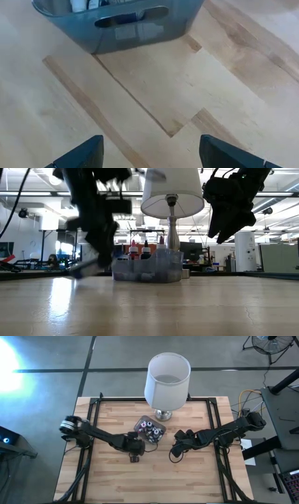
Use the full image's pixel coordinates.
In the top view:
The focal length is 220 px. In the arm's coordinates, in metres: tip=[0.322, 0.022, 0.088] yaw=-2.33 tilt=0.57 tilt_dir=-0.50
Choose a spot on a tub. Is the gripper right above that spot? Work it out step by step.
Tub: at (120, 11)
Where the gripper would land: (164, 149)
Error right in the image ≈ -0.026 m
Error up in the image ≈ 0.096 m
Image right, in the arm's axes = (cos(yaw), sin(yaw)) = (cos(-2.33), sin(-2.33)) = (-0.688, -0.725)
Image up, in the arm's axes = (-sin(yaw), cos(yaw)) = (0.725, -0.688)
Move = error right * image right + error up * image up = -0.026 * (-0.688, -0.725) + 0.096 * (0.725, -0.688) = (0.087, -0.047) m
Target = tip + move = (0.322, 0.022) + (0.087, -0.047) = (0.409, -0.025) m
Distance to move = sqrt(0.087^2 + (-0.047)^2) = 0.099 m
Lined up (within 0.02 m)? 0.099 >= 0.02, so no
